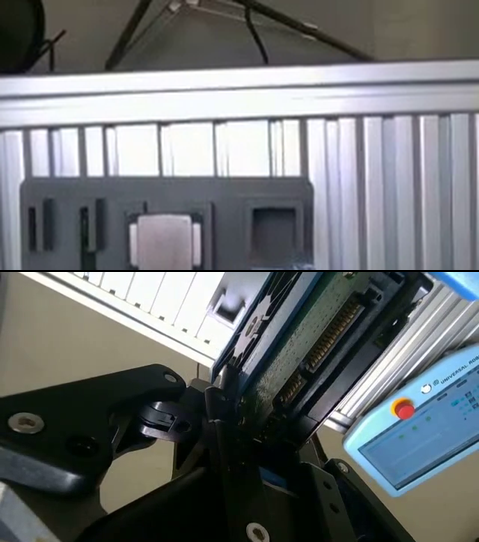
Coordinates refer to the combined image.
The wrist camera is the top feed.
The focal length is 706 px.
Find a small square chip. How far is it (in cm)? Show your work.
Position in the image: (169, 245)
Endpoints: (130, 245), (201, 245)
Size in the image = 201 - 130 = 71 px
Physical size: about 4.8 cm
Distance = focal length * physical size / size in the image = 706 * 4.8 / 71 = 47.7 cm
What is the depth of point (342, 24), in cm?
128.3
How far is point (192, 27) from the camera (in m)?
1.230
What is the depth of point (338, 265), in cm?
50.1
